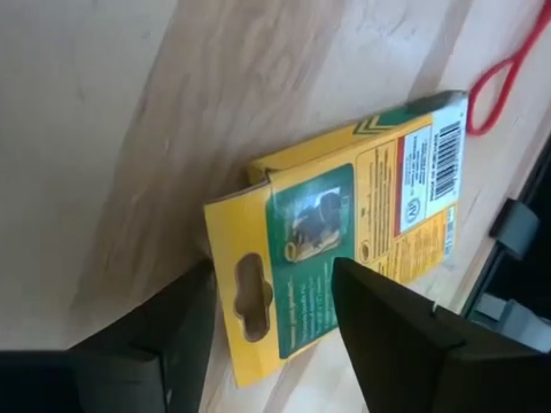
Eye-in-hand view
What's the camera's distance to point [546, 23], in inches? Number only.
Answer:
7.1
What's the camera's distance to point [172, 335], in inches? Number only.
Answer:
2.4
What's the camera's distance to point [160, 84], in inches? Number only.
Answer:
3.2
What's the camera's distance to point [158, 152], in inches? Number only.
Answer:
3.4
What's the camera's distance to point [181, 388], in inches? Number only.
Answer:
2.6
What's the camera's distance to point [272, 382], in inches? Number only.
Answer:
5.7
